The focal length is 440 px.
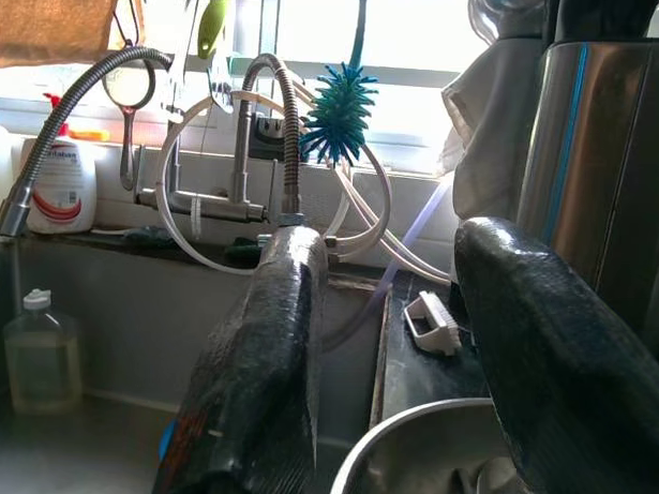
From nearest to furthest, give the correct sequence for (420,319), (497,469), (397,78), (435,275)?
1. (497,469)
2. (420,319)
3. (435,275)
4. (397,78)

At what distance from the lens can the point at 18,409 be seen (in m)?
0.559

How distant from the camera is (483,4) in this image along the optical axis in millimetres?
397

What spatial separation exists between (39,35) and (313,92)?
0.458 metres

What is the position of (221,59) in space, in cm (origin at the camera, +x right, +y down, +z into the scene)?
(-12.5, -21.7, 49.0)

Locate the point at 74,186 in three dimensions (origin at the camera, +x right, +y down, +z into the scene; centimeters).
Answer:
(-34.7, -8.2, 57.8)

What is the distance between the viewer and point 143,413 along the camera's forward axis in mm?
584

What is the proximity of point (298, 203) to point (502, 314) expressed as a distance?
0.305m

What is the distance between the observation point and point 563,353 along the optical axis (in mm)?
58

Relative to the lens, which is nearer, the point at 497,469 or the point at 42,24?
the point at 497,469

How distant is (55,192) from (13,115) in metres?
0.211

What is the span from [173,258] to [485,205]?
378 mm

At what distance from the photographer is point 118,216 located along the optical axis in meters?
0.619

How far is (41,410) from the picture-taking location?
1.821ft

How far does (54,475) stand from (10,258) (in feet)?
0.948

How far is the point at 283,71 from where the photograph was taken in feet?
1.335

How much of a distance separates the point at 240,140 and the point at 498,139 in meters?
0.298

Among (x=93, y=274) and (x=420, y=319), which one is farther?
(x=93, y=274)

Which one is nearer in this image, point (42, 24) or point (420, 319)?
point (420, 319)

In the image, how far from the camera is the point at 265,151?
1.827 feet

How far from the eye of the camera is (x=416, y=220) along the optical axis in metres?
0.500

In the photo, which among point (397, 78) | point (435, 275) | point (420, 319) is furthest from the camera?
point (397, 78)

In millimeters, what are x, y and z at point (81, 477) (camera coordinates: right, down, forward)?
(-272, 252, 472)
